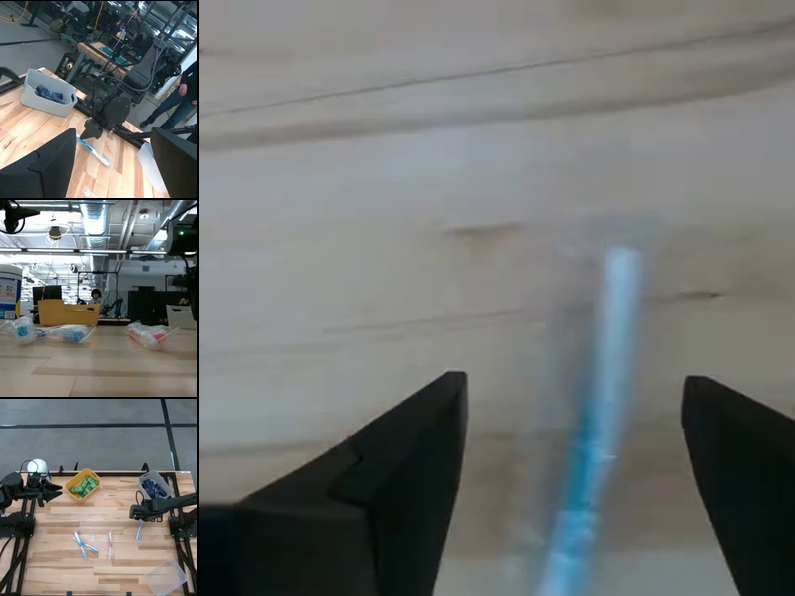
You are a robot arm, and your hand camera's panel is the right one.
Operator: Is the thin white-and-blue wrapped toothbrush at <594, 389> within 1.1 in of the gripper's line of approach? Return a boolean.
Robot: true
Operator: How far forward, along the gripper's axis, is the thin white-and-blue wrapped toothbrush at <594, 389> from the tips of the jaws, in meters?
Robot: about 0.025 m
